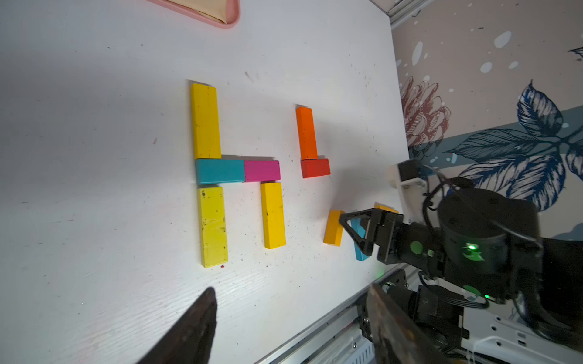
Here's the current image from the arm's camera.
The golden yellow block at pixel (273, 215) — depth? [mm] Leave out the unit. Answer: 298
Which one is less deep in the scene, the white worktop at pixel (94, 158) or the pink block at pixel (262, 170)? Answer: white worktop
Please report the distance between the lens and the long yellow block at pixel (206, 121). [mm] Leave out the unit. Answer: 255
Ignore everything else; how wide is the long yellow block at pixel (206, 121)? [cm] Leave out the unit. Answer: 3.1
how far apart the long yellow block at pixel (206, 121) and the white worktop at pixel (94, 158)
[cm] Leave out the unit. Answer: 11.4
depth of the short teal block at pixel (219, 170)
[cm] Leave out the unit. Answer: 25.8
